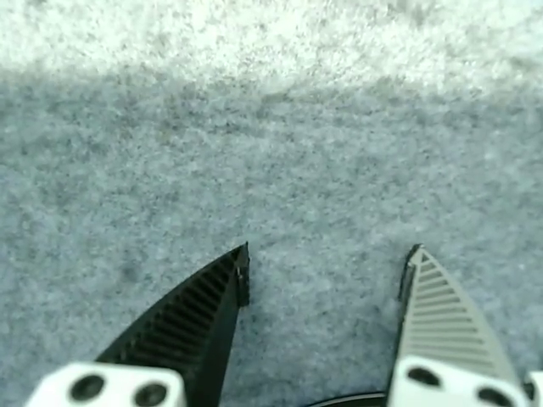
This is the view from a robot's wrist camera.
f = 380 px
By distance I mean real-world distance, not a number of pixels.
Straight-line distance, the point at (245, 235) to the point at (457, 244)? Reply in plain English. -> In the real scene, the point at (245, 235) and the point at (457, 244) are separated by 66 mm, point to point.
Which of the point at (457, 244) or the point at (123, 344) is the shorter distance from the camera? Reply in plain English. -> In this photo, of the point at (457, 244) and the point at (123, 344), the one closer to the camera is the point at (123, 344).
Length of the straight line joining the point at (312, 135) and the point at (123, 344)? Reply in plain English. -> The 3D distance between the point at (312, 135) and the point at (123, 344) comes to 76 mm.
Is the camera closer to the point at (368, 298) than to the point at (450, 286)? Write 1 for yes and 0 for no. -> 0
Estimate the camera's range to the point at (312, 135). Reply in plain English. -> Looking through the camera, the point at (312, 135) is about 117 mm away.
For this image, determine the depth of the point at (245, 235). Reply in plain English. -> The point at (245, 235) appears at a camera distance of 123 mm.
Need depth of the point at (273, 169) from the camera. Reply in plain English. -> The estimated depth of the point at (273, 169) from the camera is 119 mm.
